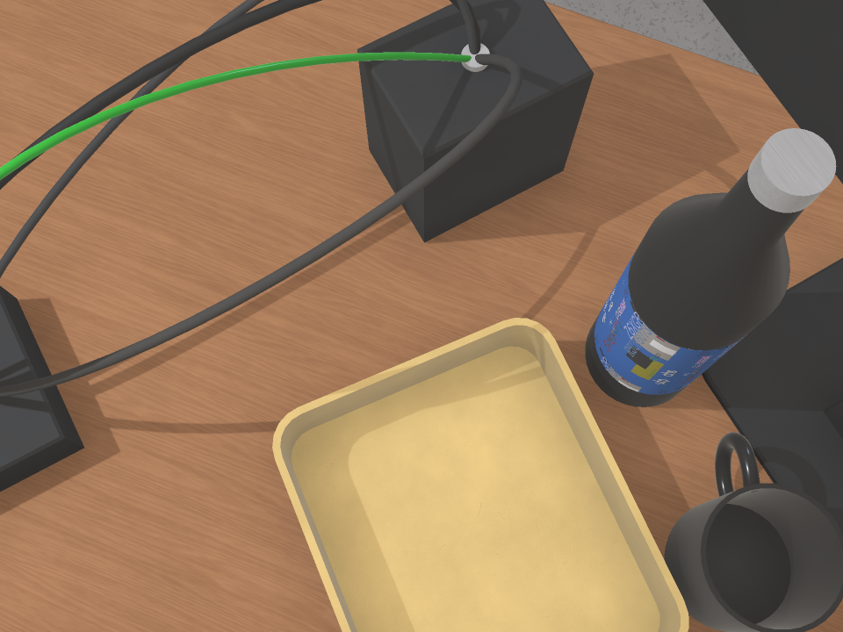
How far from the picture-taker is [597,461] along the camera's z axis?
0.62m

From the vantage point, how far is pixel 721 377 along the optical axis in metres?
0.66

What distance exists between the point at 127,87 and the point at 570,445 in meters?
0.36

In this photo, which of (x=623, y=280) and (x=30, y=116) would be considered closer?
(x=623, y=280)

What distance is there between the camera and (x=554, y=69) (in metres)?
0.58

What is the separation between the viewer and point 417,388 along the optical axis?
2.187 feet

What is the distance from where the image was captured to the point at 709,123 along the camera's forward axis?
28.71 inches

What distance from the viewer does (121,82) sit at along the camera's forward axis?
50.9cm

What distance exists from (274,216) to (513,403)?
0.22m

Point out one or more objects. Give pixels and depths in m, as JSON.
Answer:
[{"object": "bottle", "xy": [705, 275], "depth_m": 0.463}]

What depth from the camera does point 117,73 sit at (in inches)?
29.26

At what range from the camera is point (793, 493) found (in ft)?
1.84

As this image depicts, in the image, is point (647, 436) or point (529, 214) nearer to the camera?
point (647, 436)

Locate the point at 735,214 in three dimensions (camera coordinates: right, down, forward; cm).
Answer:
(13.8, -4.5, 42.5)

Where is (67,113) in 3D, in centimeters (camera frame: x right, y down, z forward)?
(-26.8, -15.3, 73.3)

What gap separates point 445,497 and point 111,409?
9.32 inches

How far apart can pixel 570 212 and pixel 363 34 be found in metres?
0.21

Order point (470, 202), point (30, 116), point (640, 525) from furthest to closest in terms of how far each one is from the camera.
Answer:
1. point (30, 116)
2. point (470, 202)
3. point (640, 525)
